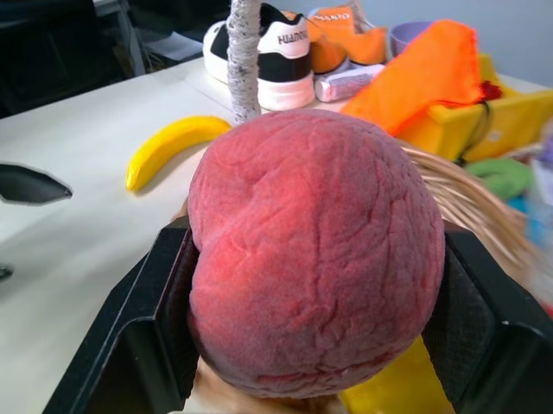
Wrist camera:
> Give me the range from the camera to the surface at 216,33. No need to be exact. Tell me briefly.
Approximately 54 cm.
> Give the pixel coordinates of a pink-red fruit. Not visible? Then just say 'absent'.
314,251
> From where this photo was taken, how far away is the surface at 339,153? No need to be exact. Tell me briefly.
6 cm.
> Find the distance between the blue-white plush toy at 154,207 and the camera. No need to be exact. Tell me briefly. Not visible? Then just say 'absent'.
absent
